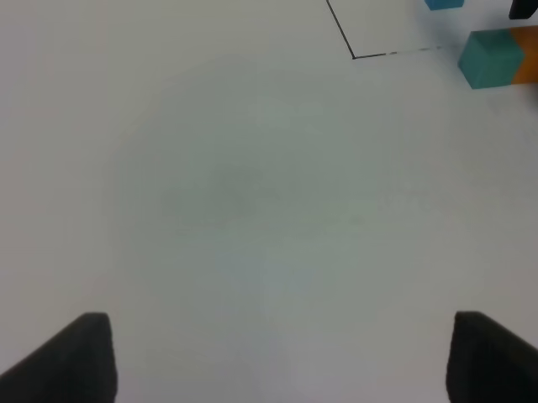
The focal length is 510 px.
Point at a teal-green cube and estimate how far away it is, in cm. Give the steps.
Pixel: (492, 58)
Endpoints: (489, 30), (493, 86)
Apparent size = sqrt((493 - 489)^2 + (86 - 30)^2) = 56 px
Actual size: about 5.6 cm
Depth = focal length * actual size / apparent size = 510 * 5.6 / 56 = 51.0 cm
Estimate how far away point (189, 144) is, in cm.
45.7
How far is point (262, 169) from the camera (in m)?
0.446
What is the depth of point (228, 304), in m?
0.370
